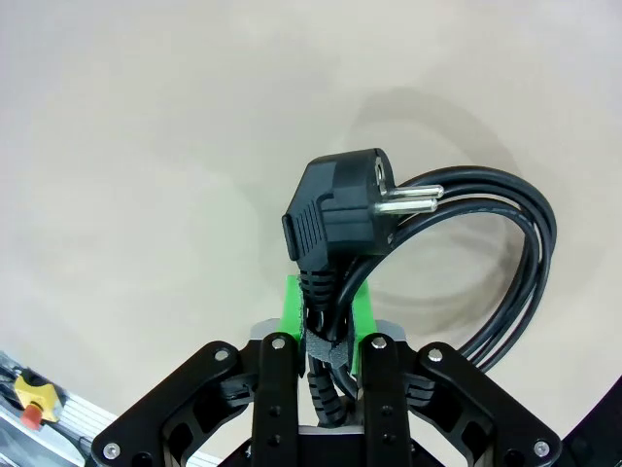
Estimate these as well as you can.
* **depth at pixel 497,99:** 16.3 cm
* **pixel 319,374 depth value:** 14.4 cm
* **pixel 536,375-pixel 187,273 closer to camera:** pixel 187,273
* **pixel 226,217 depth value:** 19.6 cm
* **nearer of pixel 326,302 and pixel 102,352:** pixel 326,302
